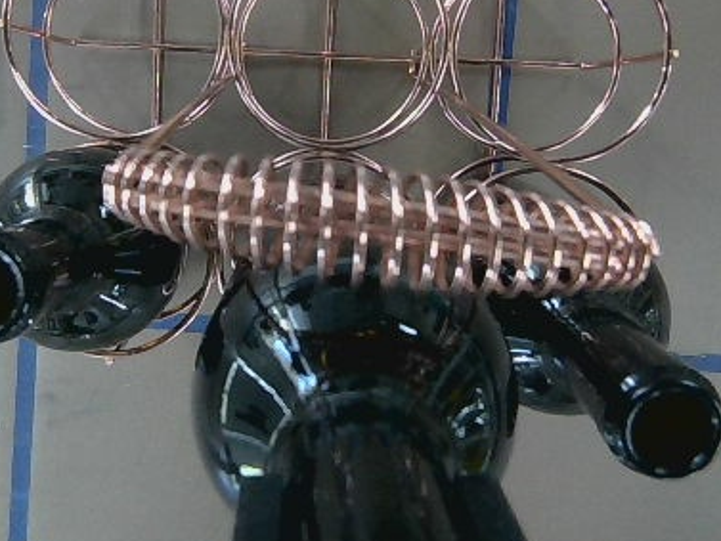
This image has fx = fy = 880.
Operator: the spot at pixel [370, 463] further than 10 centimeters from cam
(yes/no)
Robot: yes
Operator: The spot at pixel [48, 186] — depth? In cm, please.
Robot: approx. 28.5 centimeters
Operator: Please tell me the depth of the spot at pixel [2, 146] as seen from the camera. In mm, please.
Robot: approx. 446 millimeters
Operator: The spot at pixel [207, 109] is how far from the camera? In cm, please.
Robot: approx. 44.7 centimeters
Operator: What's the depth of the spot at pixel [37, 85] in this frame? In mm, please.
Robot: approx. 441 millimeters
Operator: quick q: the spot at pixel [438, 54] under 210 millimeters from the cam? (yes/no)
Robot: no
